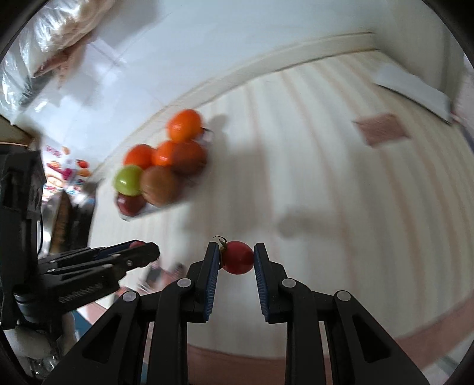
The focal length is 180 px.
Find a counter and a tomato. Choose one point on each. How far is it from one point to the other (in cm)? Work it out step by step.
Counter: pixel (326, 177), depth ≈ 20.1 cm
Tomato: pixel (237, 257), depth ≈ 12.4 cm
Gap in the image plane ≈ 12.8 cm
Depth gap = 20.1 - 12.4 = 7.7 cm
Straight-line distance = √(gap in the image plane² + depth gap²) = √(12.8² + 7.7²) = 14.9 cm
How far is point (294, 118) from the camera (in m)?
0.26
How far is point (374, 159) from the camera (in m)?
0.17
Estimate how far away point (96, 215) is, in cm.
51.6
